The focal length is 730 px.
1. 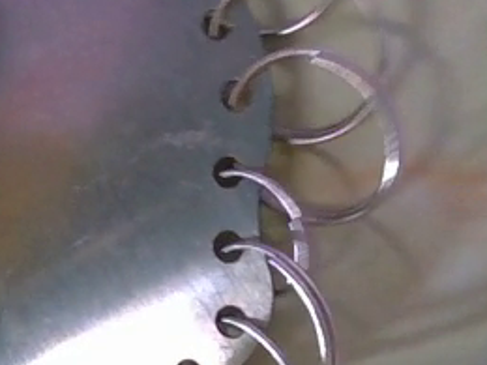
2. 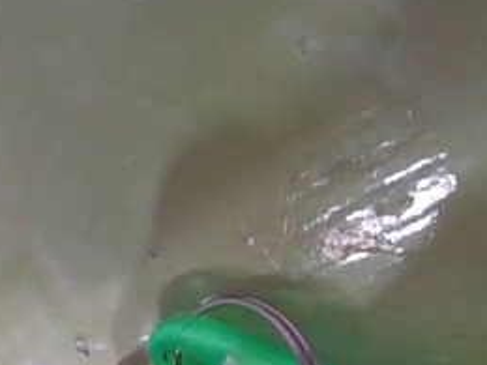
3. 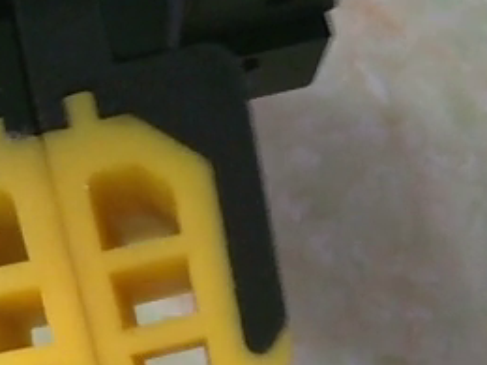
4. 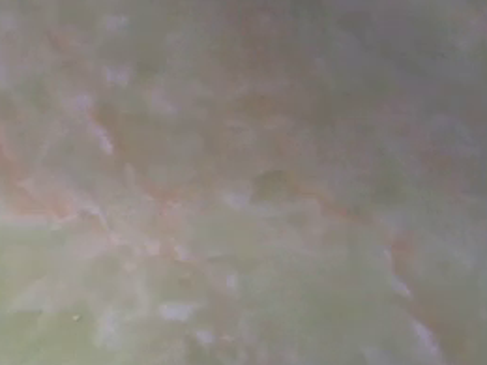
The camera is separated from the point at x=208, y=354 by 27.3 centimetres.
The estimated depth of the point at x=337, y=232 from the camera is 29.9 centimetres.
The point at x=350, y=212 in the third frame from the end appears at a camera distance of 8.4 centimetres.
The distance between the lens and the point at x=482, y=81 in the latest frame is 33.5 centimetres.
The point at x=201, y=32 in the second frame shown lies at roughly 7.7 centimetres from the camera.
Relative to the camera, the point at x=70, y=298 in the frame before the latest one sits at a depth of 8.9 centimetres.
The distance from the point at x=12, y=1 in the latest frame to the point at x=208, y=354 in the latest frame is 19.5 centimetres.
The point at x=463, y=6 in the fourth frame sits 35.3 centimetres from the camera.
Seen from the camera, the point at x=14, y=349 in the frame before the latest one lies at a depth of 9.4 centimetres.
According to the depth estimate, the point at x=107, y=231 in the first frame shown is 10.3 centimetres from the camera.
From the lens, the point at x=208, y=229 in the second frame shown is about 9.2 centimetres away.
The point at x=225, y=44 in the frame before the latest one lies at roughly 13.1 centimetres from the camera.
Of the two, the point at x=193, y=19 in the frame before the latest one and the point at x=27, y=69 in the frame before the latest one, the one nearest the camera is the point at x=27, y=69 in the frame before the latest one.
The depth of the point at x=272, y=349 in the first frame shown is 9.8 centimetres.
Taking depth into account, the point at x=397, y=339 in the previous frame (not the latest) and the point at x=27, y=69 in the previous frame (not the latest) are 27.8 centimetres apart.
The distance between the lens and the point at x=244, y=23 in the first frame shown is 9.7 centimetres.
